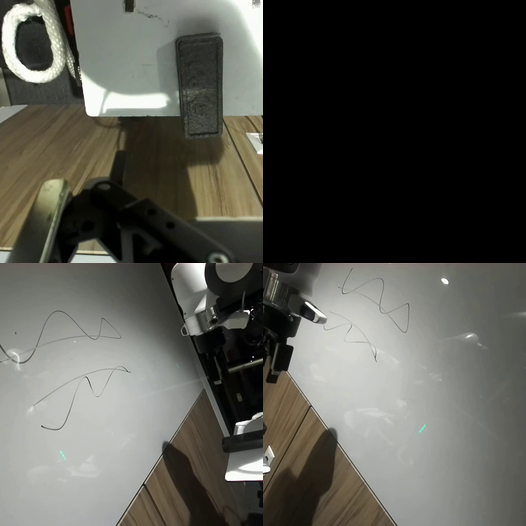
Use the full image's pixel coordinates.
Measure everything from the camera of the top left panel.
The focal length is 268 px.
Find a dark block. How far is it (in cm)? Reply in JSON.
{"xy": [202, 54], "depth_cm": 30.8}
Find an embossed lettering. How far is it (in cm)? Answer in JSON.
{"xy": [199, 109], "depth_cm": 34.2}
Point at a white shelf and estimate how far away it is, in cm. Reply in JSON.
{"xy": [126, 80], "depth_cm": 35.0}
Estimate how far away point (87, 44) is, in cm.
33.6
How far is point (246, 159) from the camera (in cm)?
78.8
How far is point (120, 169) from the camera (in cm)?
12.9
